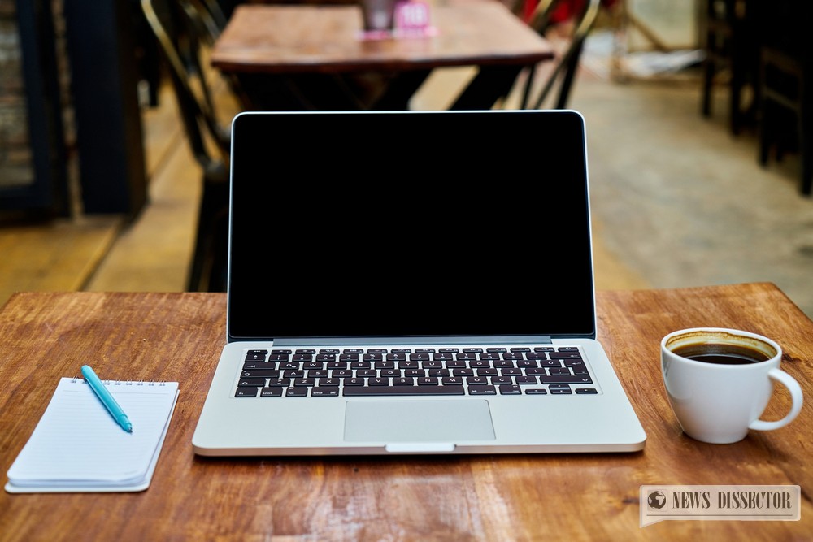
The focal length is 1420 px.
How much distance separates the camera from the turquoise pen? 107.3 centimetres.
How far from the camera would you say the laptop keyboard is? 111.3 centimetres.
How much is the distance from the spot at (x=274, y=446) to the laptop located at (x=413, y=289)? 21.5 centimetres.
